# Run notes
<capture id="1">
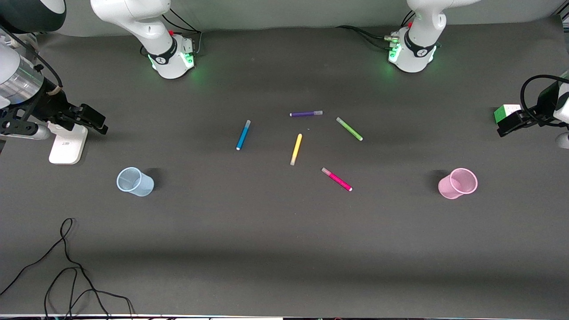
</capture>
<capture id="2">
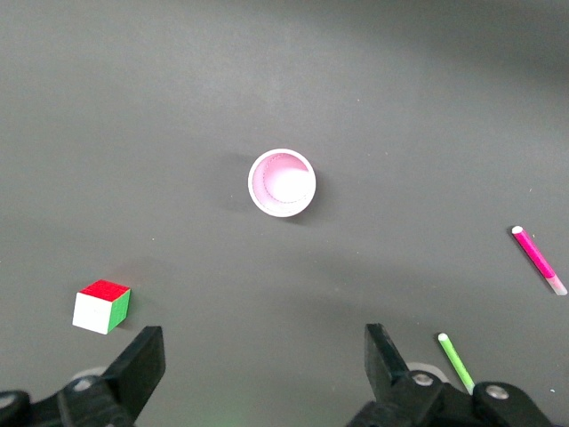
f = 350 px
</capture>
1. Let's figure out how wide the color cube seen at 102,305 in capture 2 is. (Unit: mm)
roughly 88 mm
